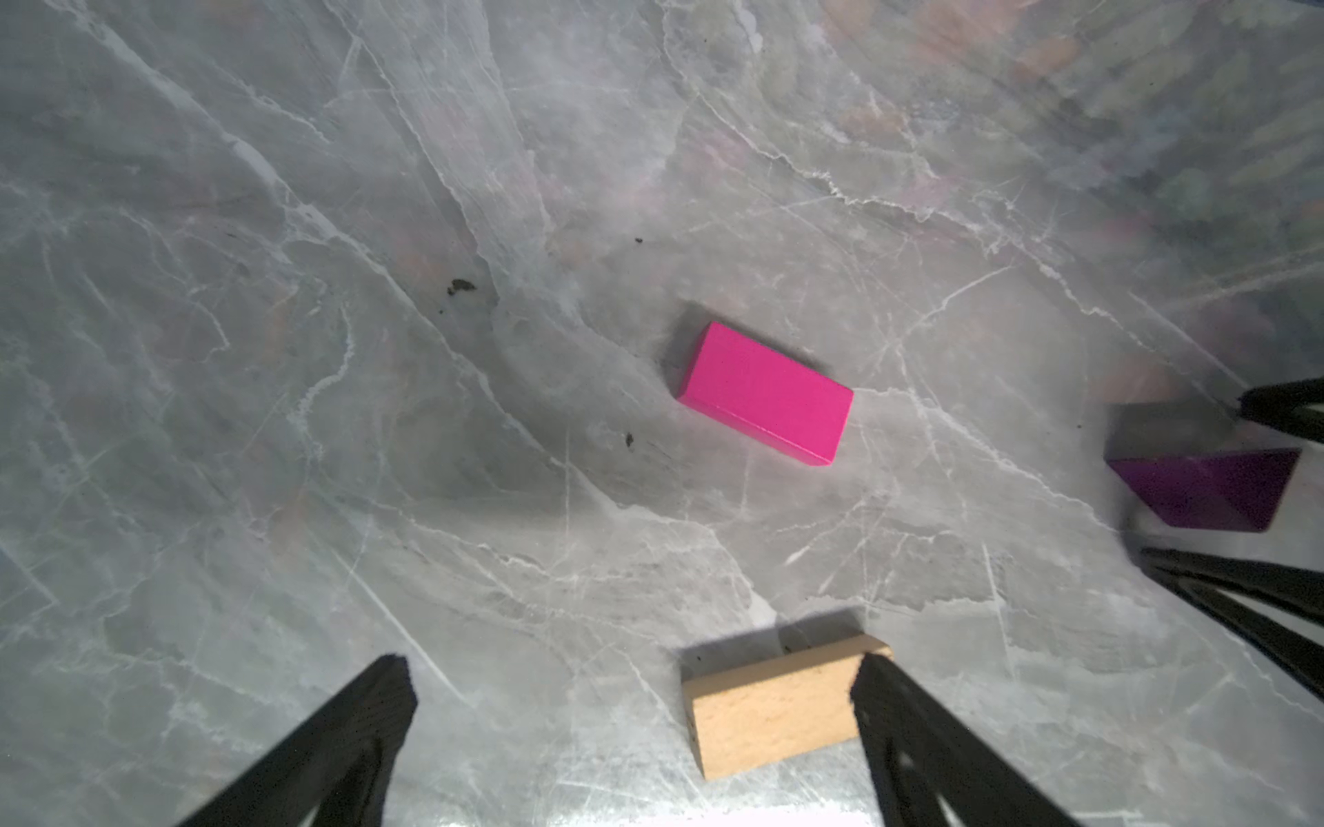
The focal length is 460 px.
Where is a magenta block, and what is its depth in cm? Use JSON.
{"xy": [747, 386], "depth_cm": 16.8}
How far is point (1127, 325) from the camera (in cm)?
21.7
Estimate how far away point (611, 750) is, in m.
0.160
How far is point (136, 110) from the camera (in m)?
0.164
